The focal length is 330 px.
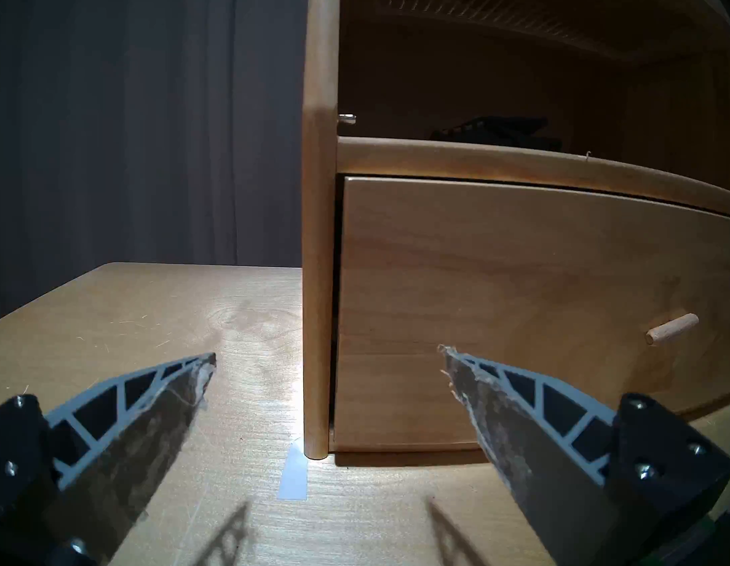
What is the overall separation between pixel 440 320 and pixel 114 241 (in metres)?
1.137

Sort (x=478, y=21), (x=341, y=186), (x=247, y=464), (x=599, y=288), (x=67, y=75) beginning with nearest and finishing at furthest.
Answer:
1. (x=341, y=186)
2. (x=599, y=288)
3. (x=247, y=464)
4. (x=478, y=21)
5. (x=67, y=75)

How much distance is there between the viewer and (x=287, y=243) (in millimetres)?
966

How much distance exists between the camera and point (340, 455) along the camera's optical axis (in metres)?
0.190

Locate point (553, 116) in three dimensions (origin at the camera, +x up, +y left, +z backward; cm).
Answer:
(24.7, -28.6, -45.5)

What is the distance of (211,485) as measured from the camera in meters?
0.160

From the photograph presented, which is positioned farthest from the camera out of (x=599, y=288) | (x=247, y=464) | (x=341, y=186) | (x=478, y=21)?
(x=478, y=21)

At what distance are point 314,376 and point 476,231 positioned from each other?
0.102 m

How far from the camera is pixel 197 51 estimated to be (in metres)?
0.777

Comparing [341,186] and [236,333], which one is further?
[236,333]

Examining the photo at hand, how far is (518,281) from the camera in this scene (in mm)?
150

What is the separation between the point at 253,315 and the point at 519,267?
0.283 metres

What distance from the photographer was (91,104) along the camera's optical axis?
0.783 metres

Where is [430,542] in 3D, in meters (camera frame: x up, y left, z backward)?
(-0.123, -0.033, -0.143)

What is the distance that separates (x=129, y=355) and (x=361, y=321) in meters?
0.236

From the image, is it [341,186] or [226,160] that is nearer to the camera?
[341,186]

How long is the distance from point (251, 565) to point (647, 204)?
0.248 m

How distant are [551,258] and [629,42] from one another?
35.8 centimetres

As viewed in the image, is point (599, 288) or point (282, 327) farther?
point (282, 327)

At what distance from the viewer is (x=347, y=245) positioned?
0.136 m

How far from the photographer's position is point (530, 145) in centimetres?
28.6

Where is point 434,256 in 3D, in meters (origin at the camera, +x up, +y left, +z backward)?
(0.011, -0.031, -0.142)

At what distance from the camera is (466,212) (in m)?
0.136
